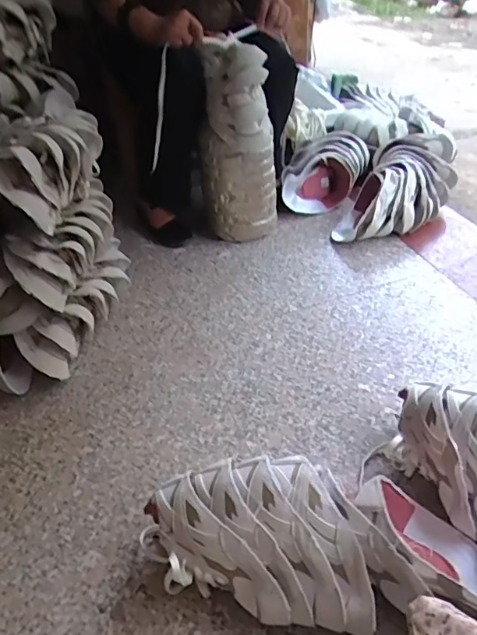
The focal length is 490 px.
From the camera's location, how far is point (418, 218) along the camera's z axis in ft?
4.623

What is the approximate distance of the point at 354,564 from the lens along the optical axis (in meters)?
0.602

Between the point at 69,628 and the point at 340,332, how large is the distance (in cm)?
70.4

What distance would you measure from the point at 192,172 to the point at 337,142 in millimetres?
552

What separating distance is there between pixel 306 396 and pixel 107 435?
14.54 inches

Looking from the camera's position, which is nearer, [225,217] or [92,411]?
[92,411]

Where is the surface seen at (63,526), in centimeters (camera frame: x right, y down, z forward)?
(-26.9, 32.2, 75.9)

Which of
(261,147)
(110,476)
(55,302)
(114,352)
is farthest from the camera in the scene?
(261,147)

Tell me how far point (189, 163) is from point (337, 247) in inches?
17.91

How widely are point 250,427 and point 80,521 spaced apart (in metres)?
0.312

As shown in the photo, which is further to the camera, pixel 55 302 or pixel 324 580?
pixel 55 302

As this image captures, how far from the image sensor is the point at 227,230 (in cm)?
135.1

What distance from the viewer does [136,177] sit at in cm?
142.8

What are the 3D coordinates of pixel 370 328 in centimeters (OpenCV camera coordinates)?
(28.2, 2.4, 105.4)

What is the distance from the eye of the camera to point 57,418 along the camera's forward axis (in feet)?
3.027

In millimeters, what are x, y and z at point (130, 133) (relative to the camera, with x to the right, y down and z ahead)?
(-309, -527, 1410)

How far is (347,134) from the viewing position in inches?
64.30

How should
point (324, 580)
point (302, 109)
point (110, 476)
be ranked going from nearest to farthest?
point (324, 580) < point (110, 476) < point (302, 109)

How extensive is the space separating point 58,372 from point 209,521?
0.484 meters

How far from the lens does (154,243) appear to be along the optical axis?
141.0 centimetres

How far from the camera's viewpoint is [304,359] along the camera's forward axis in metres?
0.990

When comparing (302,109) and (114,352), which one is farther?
(302,109)

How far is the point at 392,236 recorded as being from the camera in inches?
51.96
